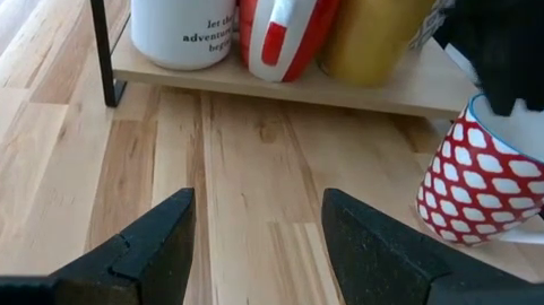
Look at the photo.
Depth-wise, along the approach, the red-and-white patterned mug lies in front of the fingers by 12.4 centimetres.
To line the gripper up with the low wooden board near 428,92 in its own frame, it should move 20.4 centimetres to the right and 2.9 centimetres down.
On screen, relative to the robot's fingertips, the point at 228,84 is higher.
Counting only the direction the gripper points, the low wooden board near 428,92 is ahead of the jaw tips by 29.6 centimetres.
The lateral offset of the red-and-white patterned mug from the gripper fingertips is 17.4 centimetres to the right.
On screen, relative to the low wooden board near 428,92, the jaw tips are lower.
